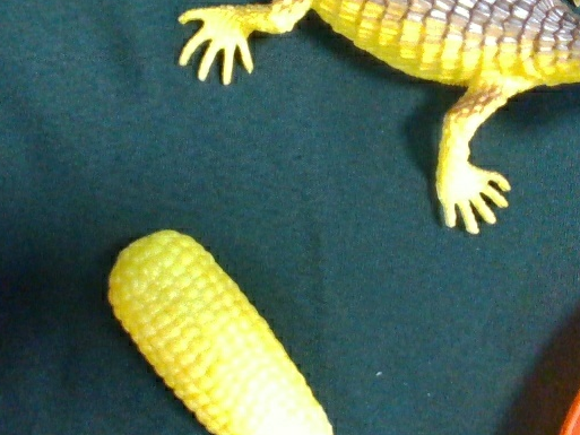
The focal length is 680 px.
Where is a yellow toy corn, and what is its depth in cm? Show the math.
Position in the image: (223, 356)
Edges: (181, 399), (271, 329)
Size in pixels = √((271 - 181)² + (399 - 329)²) = 114 px
Actual size ≈ 3.4 cm
Distance from the camera = focal length · actual size / size in pixels = 680 · 3.4 / 114 = 20.3 cm
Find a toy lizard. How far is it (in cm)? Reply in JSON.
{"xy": [438, 14], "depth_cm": 19.6}
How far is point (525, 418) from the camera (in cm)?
22.7
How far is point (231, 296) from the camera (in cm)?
20.6
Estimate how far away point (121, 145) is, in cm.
22.8
